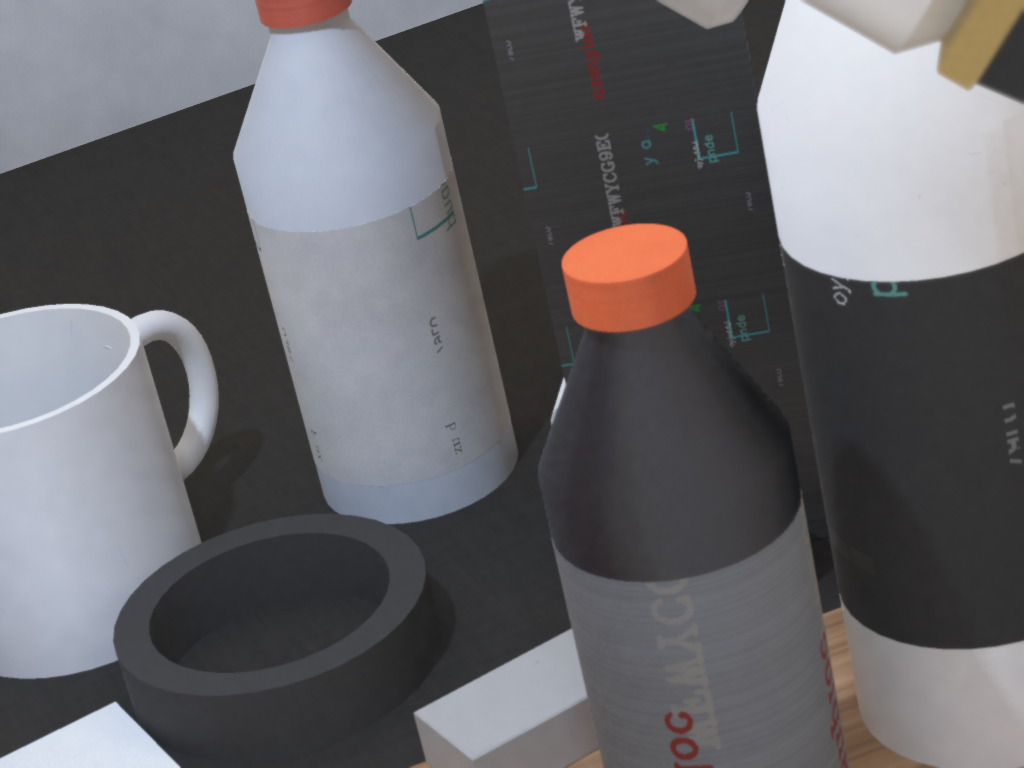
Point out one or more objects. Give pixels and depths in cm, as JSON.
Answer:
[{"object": "mug", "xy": [89, 476], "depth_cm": 85.6}]

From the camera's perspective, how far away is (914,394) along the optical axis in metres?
0.69

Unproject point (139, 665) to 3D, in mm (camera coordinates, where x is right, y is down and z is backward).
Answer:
(-112, 85, -832)

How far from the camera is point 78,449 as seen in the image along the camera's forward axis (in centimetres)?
85.1

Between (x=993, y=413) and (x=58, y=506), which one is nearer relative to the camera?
(x=993, y=413)

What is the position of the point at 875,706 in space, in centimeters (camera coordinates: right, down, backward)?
(10.0, 8.9, -75.9)

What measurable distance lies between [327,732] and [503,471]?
0.15m

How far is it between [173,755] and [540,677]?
0.12 meters

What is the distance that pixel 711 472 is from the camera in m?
0.65

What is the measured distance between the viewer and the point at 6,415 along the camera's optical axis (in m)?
0.93

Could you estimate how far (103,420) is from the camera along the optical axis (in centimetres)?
85.4

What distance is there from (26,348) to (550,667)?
0.761 feet

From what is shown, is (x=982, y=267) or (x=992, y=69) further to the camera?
(x=982, y=267)

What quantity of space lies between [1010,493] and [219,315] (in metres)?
0.46

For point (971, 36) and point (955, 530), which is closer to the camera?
point (971, 36)

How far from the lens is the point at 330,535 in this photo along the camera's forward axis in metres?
0.88

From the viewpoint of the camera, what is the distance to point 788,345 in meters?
0.83

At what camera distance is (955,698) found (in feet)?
2.41
